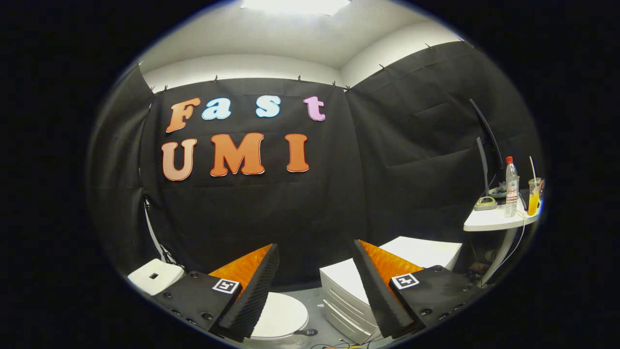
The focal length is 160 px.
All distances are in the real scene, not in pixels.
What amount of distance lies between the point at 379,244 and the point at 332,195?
63.1cm

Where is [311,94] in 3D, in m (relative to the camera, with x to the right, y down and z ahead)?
(-0.031, -0.943, 1.309)

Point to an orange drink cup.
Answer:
(533,196)

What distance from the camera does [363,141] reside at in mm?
1295

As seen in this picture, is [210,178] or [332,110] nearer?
[210,178]

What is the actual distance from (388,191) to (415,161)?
0.324 metres

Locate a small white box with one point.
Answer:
[155,276]

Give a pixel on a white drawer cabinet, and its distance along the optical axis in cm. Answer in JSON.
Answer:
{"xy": [342, 286], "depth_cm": 40.4}

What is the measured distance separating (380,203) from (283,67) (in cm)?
260.4

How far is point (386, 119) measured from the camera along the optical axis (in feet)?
3.612

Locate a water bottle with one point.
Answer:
(510, 187)

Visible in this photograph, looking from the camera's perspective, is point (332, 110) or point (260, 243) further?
point (332, 110)

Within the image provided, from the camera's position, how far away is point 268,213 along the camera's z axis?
102.9 cm

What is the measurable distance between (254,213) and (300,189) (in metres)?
0.374

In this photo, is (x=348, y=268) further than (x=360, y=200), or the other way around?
(x=360, y=200)

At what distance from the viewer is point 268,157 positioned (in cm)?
107.3

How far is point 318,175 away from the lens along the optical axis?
3.850ft

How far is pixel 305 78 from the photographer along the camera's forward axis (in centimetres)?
137.5

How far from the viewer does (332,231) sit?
45.87 inches

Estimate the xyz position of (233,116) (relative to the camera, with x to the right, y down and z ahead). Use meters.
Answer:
(-0.633, -0.579, 1.025)

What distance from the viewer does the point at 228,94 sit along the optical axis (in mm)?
1033

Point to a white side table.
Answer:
(494, 220)
